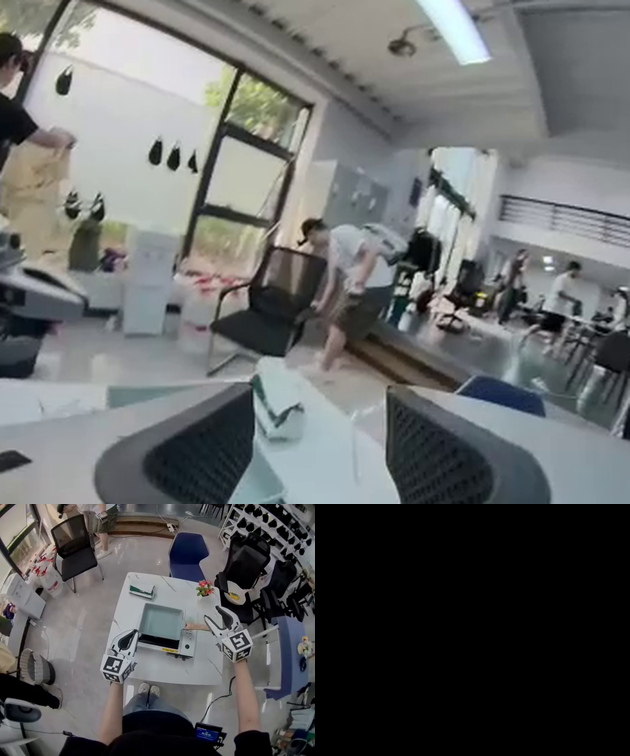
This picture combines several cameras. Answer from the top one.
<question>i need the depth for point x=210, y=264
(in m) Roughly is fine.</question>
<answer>2.93m.</answer>
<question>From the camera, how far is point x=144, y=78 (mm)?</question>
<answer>Close to 2042mm.</answer>
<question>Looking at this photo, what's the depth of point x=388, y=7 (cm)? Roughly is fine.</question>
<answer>163cm.</answer>
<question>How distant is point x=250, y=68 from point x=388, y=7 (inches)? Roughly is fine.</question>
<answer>Roughly 61in.</answer>
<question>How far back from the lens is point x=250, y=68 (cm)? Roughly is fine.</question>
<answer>It's about 257cm away.</answer>
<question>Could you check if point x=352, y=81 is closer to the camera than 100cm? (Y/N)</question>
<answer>N</answer>
